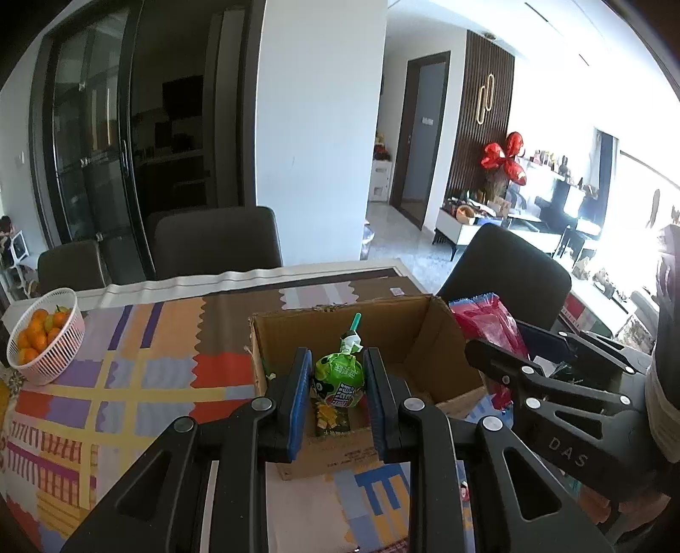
Quick one: depth of the green-wrapped lollipop at column 339, row 377? Reply in plain English. 103 millimeters.
What's the camera depth reading for the colourful patchwork cloth at column 140, row 374? Reply in plain English. That's 333 millimeters.
Estimate the distance from the camera to the red snack bag at column 489, row 323. Reply in plain English. The depth is 142 millimeters.
How far back is the surface at column 381, row 92 relative to the surface at column 545, row 339, as seen by the camera? Reply in plain English. 2941 millimeters, approximately.
Length of the straight line joining the red snack bag at column 489, row 323 and the green-wrapped lollipop at column 339, row 377? Reply in plain English. ~103 millimeters
Hey, which is nearer the camera, the open cardboard box at column 429, row 340 or the surface at column 360, row 68? Reply in plain English. The open cardboard box at column 429, row 340 is closest.
